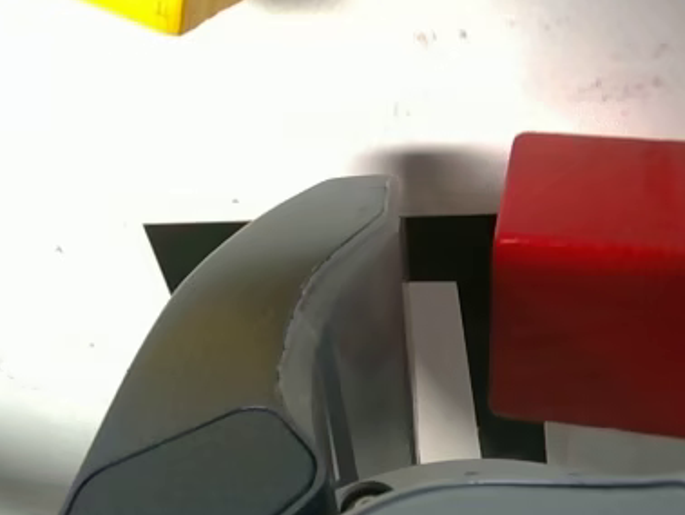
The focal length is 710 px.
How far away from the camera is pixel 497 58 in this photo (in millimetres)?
135

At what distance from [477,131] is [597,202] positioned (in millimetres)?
38

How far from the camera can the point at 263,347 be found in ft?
0.276

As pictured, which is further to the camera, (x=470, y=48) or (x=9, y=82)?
(x=9, y=82)

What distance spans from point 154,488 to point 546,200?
7.7 centimetres

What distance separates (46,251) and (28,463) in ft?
0.351

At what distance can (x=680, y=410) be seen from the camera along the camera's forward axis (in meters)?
0.115

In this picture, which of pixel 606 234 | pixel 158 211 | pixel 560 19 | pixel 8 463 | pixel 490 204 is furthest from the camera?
pixel 8 463

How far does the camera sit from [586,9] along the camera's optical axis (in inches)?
4.94

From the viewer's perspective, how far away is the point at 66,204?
0.622 feet

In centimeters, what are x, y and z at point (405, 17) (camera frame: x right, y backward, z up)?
(1.2, -13.6, 4.7)

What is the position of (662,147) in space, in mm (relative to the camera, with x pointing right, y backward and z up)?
(61, -131, 21)

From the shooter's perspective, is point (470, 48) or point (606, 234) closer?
point (606, 234)

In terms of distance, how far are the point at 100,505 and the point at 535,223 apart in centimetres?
7.4

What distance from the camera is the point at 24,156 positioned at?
0.184 metres

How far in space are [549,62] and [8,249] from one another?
156 millimetres

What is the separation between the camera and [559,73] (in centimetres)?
13.4

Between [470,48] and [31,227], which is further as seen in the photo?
[31,227]

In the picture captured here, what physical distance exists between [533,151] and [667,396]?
5.1 centimetres

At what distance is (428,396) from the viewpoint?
0.628 feet

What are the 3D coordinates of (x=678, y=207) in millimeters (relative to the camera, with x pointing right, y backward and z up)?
(55, -111, 8)

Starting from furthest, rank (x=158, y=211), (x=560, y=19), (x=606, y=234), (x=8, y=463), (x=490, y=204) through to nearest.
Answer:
(x=8, y=463) > (x=158, y=211) > (x=490, y=204) > (x=560, y=19) > (x=606, y=234)

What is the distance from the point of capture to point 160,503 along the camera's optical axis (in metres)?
0.069
